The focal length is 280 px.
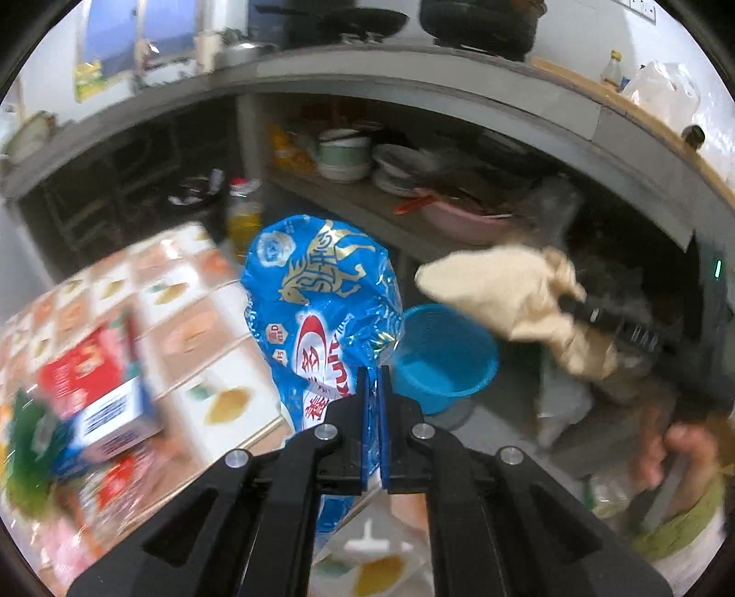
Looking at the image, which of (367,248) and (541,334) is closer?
(367,248)

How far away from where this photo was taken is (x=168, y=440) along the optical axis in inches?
7.82

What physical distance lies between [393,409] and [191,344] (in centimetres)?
27.5

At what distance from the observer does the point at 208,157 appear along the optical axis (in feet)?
3.51

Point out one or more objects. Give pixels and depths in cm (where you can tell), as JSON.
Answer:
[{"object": "red-and-white box", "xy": [97, 391]}, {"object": "patterned tablecloth", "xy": [193, 312], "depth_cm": 30.1}, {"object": "blue plastic wrapper", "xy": [322, 303], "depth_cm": 14.2}, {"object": "grey shelf", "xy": [368, 202], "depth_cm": 72.6}]

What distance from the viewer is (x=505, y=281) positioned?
0.618ft

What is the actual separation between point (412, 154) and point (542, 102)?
561mm

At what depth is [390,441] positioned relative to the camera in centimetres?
7.9

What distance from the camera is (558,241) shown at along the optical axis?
0.47 meters

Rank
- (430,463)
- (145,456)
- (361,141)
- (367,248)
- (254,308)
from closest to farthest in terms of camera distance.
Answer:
1. (430,463)
2. (367,248)
3. (254,308)
4. (145,456)
5. (361,141)

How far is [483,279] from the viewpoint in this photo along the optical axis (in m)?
0.19

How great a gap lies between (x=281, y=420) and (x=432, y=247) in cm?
50.6

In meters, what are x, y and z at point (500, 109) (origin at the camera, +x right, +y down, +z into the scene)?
(0.189, -0.288, 0.295)

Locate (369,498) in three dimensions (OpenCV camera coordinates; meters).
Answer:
(0.001, 0.149, 0.188)

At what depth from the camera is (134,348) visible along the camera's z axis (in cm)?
24.9

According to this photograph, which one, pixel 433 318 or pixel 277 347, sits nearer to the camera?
pixel 277 347

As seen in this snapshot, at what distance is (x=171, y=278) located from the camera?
0.34 m
